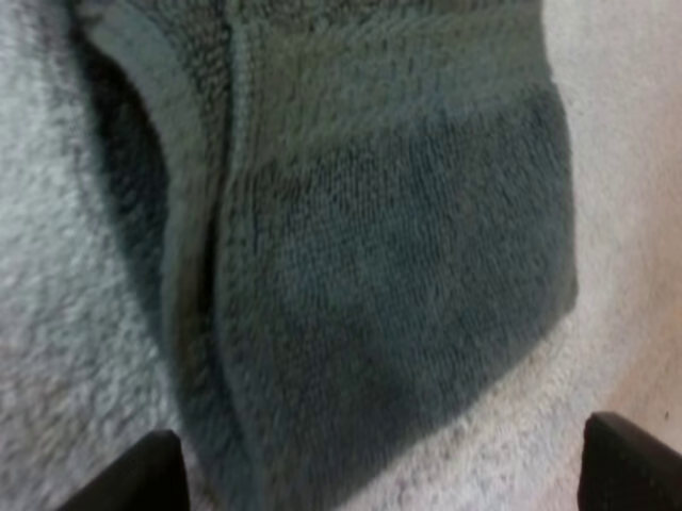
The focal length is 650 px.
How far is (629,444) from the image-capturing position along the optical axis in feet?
0.277

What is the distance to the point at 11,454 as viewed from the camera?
0.101 meters

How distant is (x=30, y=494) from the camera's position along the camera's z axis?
103mm

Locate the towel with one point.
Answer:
(394, 244)

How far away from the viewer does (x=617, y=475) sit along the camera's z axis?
0.278 ft
